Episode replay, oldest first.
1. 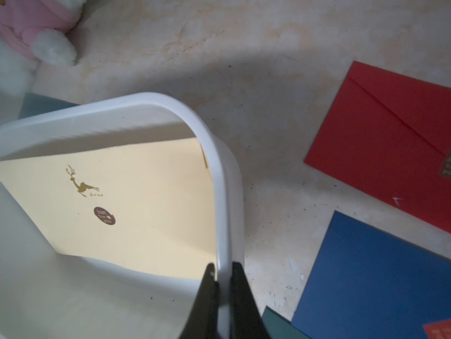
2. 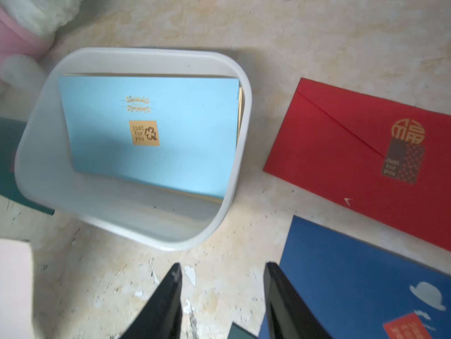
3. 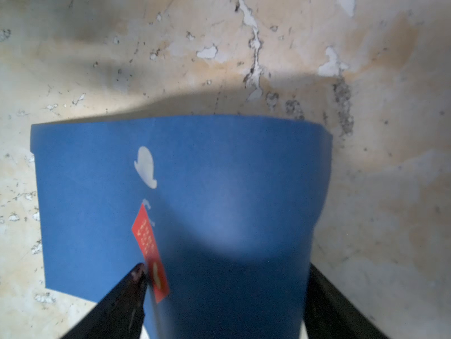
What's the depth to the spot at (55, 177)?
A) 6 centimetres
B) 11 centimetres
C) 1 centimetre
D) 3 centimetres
B
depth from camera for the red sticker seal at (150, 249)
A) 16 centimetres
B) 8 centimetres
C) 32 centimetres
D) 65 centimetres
B
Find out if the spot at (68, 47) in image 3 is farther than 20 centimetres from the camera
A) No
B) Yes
A
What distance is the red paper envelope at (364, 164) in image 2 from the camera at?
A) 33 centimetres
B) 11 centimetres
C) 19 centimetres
C
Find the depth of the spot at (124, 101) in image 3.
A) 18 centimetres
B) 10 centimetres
B
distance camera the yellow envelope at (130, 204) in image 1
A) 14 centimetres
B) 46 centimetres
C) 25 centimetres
A
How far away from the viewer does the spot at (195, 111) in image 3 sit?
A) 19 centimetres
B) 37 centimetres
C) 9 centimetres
C
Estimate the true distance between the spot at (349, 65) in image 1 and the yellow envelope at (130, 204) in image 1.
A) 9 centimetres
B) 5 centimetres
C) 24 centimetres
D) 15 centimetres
C
